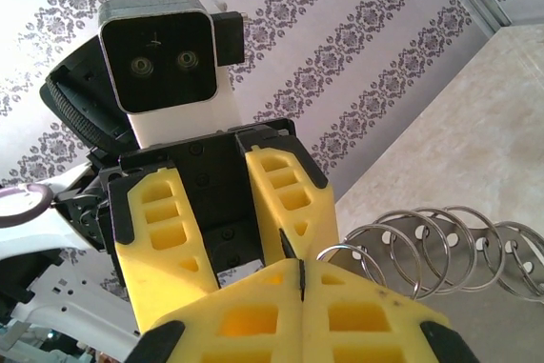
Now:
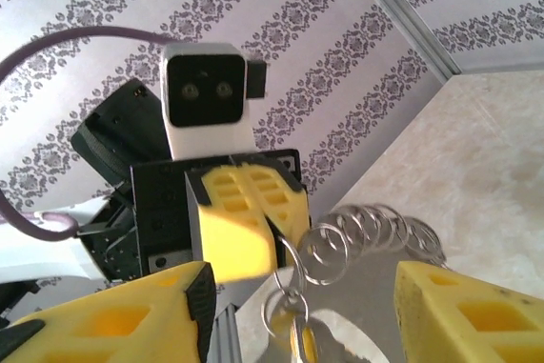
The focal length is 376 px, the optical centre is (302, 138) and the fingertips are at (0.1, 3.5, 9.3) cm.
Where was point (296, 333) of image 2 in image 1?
out of view
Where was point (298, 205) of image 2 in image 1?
[323, 208]
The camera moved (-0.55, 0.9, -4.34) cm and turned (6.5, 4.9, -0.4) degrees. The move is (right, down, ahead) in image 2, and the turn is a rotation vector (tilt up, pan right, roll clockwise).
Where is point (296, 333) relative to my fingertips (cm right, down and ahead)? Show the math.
Match in image 1: out of view, so can't triangulate
Depth ≈ 14.3 cm
Right of the camera = (x - centre x) * depth / focal length = (296 - 302) * 14.3 / 376 = -0.2 cm
Down from the camera = (y - centre y) * depth / focal length = (333 - 138) * 14.3 / 376 = 7.4 cm
Offset = (right, down, depth) - fingertips = (-0.2, 7.4, 14.3) - (0.1, 3.5, 9.3) = (-0.3, 3.9, 5.0) cm
If I closed now, would that point be between the fingertips? no
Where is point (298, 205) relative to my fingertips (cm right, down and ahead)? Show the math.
Match in image 1: (323, 208)
Lens distortion: small
Without the rotation = (323, 208) rotated by (-6.5, -4.9, 0.4) degrees = (290, 253)
Parallax in y = 253 - 205 = 48 px
Pixels from centre = 253 - 138 = 115 px
Depth = (focal length * move down - pixels from centre * move ahead) / parallax = (376 * 0.9 - 115 * (-4.34)) / 48 = (338.4 - (-499.1)) / 48 = 837.5 / 48 = 17.4 cm
Right of the camera = (x - centre x) * depth / focal length = (298 - 302) * 17.4 / 376 = -0.2 cm
Down from the camera = (y - centre y) * depth / focal length = (205 - 138) * 17.4 / 376 = 3.1 cm
Offset = (right, down, depth) - fingertips = (-0.2, 3.1, 17.4) - (0.1, 3.5, 9.3) = (-0.3, -0.4, 8.1) cm
If I closed now, would that point be between the fingertips? no
